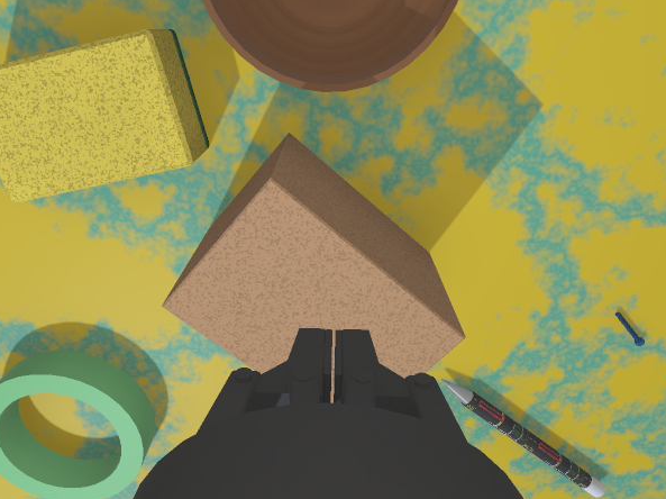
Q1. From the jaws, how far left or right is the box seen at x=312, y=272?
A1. 0.9 cm left

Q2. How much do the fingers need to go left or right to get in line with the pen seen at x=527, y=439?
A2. 12.3 cm right

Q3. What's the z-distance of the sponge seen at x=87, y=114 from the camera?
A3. 22.6 cm

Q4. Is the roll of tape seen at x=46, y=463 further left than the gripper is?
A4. yep

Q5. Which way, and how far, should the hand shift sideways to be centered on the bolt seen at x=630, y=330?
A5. 17.5 cm right

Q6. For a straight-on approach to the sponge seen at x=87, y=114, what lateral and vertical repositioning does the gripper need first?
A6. 10.9 cm left and 5.6 cm up

